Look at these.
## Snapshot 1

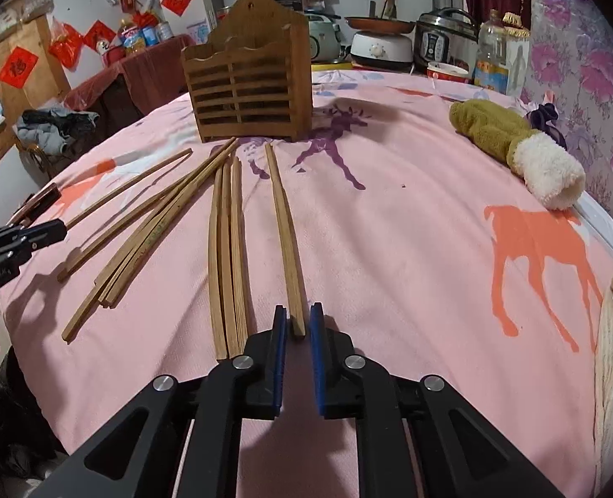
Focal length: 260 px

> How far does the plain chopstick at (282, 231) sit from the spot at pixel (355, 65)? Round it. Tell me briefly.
Close to 84 centimetres.
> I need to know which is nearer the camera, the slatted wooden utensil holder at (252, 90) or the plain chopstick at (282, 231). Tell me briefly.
The plain chopstick, I think.
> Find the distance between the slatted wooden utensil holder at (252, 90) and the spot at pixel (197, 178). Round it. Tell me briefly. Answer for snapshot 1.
Approximately 12 centimetres.
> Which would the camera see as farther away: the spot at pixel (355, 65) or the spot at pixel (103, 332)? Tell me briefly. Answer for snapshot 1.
The spot at pixel (355, 65).
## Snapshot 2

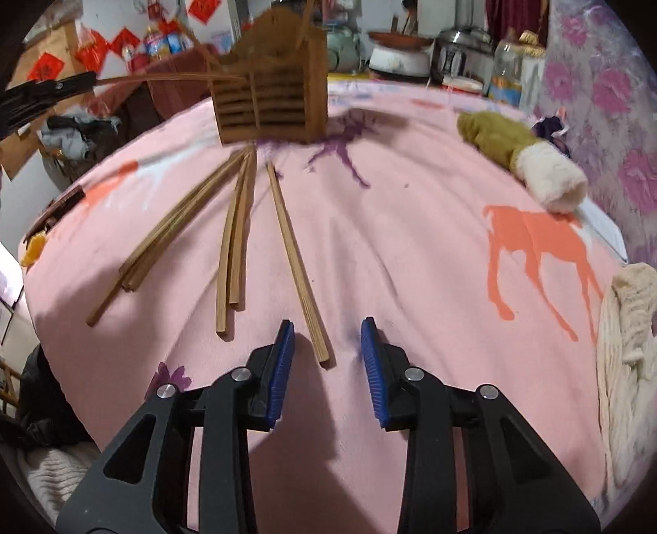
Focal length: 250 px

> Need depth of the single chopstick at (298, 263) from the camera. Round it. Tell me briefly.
Close to 15 centimetres.
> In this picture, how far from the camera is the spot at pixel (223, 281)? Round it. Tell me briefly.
Somewhere near 14 centimetres.
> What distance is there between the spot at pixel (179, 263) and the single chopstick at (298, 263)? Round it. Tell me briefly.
9 centimetres or so.
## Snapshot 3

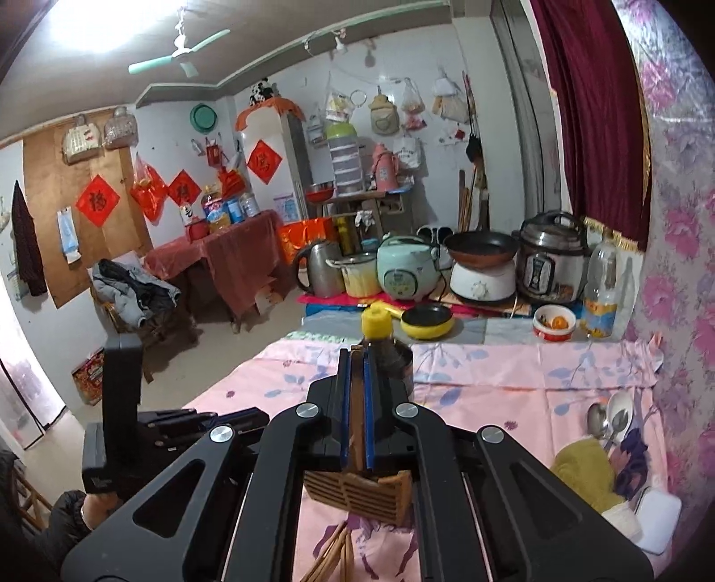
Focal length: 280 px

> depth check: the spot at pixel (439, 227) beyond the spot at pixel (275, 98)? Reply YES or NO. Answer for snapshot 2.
NO
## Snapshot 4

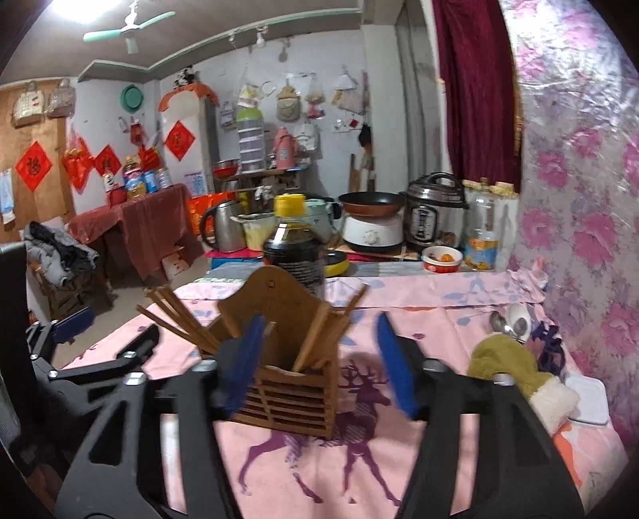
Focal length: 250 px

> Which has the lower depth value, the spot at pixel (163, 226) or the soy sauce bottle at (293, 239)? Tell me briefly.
The soy sauce bottle at (293, 239).
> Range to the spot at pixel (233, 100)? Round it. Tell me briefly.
Roughly 211 centimetres.
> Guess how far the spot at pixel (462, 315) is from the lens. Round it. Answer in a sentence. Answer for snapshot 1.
It's roughly 12 centimetres from the lens.
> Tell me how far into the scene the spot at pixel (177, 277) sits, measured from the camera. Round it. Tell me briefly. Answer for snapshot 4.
Somewhere near 186 centimetres.
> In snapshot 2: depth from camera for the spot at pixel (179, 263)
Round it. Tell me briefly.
Close to 16 centimetres.
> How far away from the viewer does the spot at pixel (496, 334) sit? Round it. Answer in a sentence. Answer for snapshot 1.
The depth is 11 centimetres.
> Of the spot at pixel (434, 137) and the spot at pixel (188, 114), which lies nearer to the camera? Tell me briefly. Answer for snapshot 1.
Going with the spot at pixel (434, 137).
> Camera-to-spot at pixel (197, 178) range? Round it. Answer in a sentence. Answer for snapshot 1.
The spot at pixel (197, 178) sits about 22 centimetres away.
